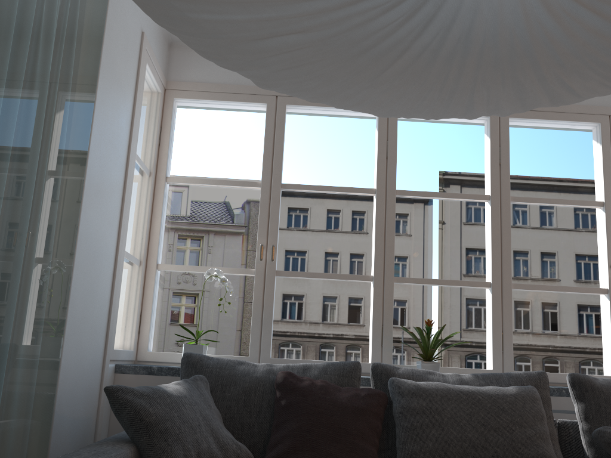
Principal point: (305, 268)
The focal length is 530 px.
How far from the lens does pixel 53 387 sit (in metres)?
1.97

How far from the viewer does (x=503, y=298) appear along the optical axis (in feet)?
10.0

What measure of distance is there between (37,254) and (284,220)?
5953 centimetres

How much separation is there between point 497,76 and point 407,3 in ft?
0.93

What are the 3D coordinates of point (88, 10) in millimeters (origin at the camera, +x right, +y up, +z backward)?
(-861, 1022, -2088)

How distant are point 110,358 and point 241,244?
192 feet

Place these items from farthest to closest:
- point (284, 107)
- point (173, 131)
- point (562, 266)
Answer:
1. point (562, 266)
2. point (173, 131)
3. point (284, 107)

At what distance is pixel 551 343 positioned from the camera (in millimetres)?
47662

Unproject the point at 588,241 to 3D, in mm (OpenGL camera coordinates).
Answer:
(25463, 2474, -47555)

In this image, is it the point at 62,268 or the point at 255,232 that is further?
the point at 255,232

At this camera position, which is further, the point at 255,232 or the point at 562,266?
the point at 255,232

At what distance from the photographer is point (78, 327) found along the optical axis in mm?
2163

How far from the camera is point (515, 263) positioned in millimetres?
50295

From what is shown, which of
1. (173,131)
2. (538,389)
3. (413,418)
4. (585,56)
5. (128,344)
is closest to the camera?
(585,56)

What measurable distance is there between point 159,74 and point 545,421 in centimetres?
271

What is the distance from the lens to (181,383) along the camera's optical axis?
7.00 ft

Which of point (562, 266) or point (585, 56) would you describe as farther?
point (562, 266)

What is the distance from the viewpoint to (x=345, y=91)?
1.17 meters

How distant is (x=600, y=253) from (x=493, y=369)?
102 feet

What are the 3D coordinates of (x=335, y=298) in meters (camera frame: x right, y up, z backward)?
(3.28, -3.32, -58.66)

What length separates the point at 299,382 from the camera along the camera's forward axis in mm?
2247

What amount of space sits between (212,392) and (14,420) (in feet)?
2.56

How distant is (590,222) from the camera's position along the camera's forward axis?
156 ft
